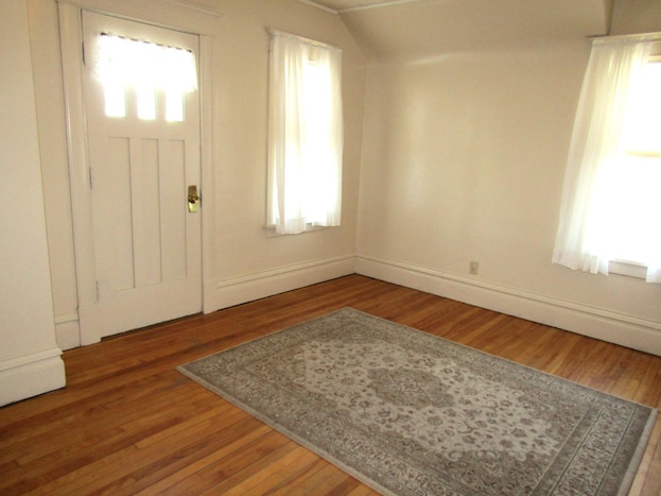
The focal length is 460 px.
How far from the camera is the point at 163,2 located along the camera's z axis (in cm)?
335

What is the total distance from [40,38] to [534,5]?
3549 millimetres

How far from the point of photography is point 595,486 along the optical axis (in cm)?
222

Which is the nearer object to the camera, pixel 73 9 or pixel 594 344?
pixel 73 9

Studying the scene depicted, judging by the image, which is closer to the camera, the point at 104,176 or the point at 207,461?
the point at 207,461

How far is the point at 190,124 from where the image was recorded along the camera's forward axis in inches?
145

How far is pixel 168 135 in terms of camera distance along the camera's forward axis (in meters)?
3.57

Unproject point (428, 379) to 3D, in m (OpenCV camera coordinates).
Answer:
(0.66, 0.89, 3.13)

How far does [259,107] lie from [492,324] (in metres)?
2.89

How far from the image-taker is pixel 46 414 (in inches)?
99.5

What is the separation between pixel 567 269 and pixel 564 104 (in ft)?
4.66

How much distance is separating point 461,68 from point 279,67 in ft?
5.83

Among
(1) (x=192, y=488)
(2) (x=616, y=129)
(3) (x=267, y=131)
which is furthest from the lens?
(3) (x=267, y=131)

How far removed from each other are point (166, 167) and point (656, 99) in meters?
3.78

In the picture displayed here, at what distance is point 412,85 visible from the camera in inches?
194

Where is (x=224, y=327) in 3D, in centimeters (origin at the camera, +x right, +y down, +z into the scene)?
(-87, 65, 381)

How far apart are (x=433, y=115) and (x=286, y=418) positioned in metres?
3.46

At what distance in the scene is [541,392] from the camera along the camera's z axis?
3.05 metres

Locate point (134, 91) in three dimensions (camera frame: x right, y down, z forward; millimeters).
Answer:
(-1403, -1115, 3325)

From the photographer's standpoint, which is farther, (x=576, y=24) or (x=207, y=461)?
(x=576, y=24)

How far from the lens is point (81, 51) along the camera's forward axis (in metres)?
3.02

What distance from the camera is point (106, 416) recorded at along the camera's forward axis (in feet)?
8.33

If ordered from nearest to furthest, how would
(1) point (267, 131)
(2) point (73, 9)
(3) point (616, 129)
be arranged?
(2) point (73, 9) < (3) point (616, 129) < (1) point (267, 131)
